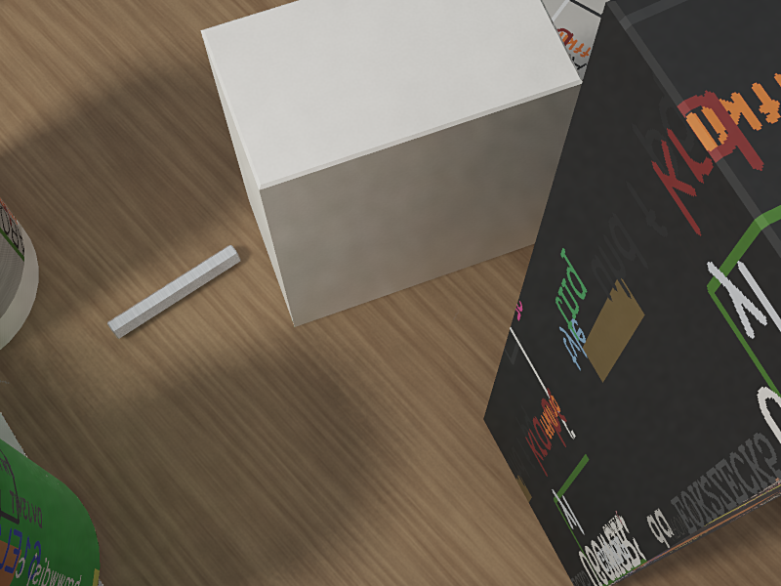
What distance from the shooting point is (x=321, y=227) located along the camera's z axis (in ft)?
0.956

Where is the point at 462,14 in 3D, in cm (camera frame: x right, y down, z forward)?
(1.8, -7.1, 27.8)

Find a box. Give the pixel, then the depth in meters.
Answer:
[392,137], 0.265 meters

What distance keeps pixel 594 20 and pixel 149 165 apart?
168mm

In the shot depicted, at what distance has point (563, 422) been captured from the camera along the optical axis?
9.93 inches

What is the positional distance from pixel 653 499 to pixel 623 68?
101 millimetres

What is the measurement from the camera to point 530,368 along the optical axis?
25.9 centimetres

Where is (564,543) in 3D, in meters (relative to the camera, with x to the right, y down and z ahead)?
(0.050, 0.071, 0.308)

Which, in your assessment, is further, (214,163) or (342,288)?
(214,163)

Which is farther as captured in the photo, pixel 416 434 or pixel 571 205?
pixel 416 434

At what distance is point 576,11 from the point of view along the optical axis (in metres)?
0.396

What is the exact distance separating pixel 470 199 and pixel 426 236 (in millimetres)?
20

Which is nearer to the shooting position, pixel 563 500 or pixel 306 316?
pixel 563 500

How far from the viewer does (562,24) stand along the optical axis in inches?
15.51

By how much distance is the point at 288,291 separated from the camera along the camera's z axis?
323 millimetres

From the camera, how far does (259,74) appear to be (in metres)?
0.271

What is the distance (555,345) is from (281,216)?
0.084m

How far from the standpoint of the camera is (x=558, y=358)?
0.233 m
